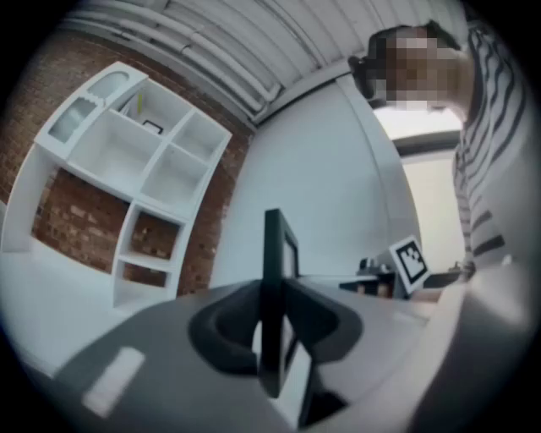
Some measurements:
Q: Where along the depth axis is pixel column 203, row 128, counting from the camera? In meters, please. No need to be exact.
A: 0.71 meters
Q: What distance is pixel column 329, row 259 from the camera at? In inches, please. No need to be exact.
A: 18 inches
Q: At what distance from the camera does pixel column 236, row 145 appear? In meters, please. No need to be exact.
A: 1.20 meters
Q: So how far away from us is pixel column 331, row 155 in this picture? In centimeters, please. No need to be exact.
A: 62 centimeters
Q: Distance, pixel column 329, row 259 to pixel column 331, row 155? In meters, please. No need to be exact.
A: 0.54 meters
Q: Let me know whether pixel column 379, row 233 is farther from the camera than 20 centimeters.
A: yes
